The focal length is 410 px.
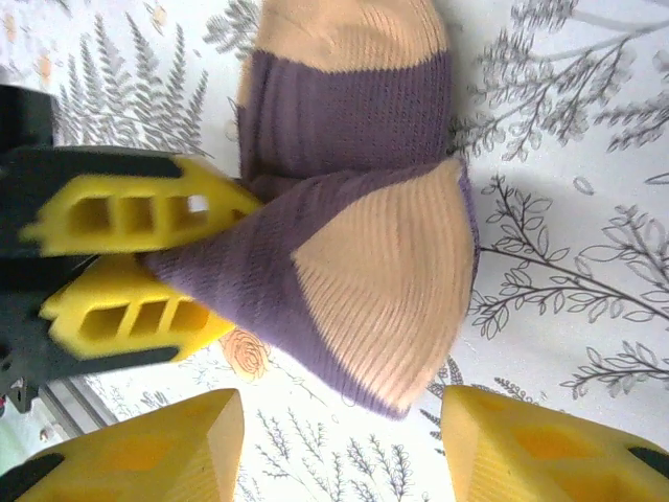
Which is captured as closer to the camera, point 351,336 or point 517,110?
point 351,336

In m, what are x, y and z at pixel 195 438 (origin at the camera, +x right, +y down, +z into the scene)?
(-0.024, 0.031, 0.068)

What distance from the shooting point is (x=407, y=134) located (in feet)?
0.381

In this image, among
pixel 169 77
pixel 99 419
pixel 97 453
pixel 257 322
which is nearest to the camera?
pixel 97 453

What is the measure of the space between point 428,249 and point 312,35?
0.319ft

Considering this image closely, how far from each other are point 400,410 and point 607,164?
0.260 feet

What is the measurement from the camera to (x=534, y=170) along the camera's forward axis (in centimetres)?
11.1

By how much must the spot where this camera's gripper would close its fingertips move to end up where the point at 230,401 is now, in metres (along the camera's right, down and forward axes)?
(-0.023, -0.005, -0.010)

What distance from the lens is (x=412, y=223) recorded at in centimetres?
7.6

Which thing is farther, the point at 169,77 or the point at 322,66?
the point at 169,77

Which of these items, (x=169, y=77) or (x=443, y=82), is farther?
(x=169, y=77)

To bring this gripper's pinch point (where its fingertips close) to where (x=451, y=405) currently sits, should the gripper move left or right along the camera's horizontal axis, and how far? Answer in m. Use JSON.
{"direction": "right", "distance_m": 0.023}

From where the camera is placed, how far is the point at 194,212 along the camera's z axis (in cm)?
12.3

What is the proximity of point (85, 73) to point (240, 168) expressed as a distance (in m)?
0.147

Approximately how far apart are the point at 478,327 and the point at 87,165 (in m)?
0.117

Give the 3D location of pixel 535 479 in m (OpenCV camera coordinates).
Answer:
(0.027, 0.031, 0.055)

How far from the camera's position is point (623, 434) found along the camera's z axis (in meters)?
0.066

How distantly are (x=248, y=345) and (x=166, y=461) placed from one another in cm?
12.4

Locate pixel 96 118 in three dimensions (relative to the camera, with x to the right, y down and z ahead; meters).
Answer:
(-0.139, -0.076, 0.233)

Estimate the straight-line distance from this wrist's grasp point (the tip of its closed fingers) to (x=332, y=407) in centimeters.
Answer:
7.3

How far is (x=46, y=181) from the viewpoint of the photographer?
3.78 inches

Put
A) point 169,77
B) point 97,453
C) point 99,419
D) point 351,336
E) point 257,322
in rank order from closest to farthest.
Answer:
point 97,453
point 351,336
point 257,322
point 169,77
point 99,419

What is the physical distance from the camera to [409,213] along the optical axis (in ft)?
0.253

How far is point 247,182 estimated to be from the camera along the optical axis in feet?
0.507

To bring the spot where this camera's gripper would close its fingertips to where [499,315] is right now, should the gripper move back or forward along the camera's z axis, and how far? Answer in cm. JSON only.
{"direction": "forward", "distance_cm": 2.8}

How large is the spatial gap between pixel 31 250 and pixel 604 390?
0.494 feet

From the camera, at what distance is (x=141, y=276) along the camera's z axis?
11.9 cm
